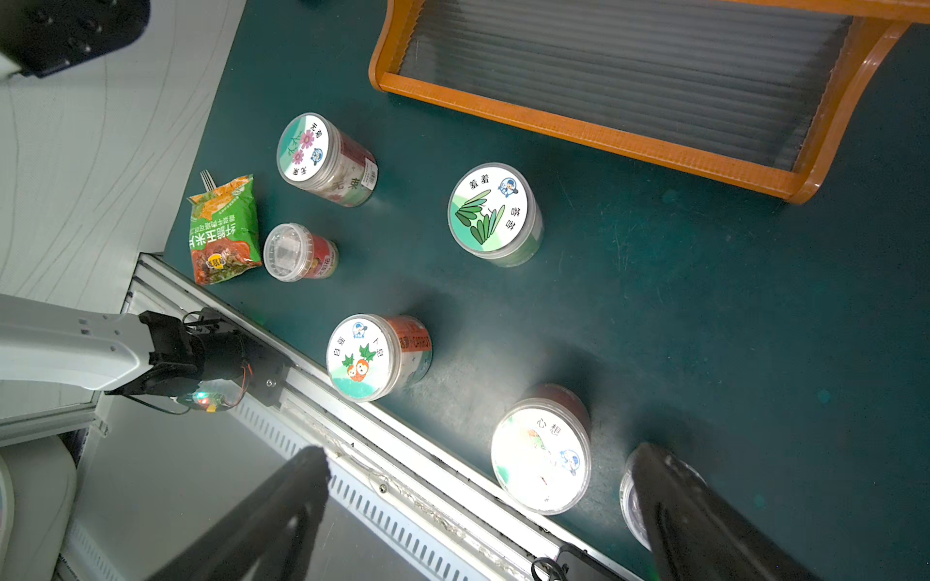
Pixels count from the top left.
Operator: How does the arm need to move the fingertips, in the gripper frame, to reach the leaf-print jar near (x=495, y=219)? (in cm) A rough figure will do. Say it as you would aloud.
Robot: Two centimetres right / zero centimetres up / twenty-three centimetres forward.
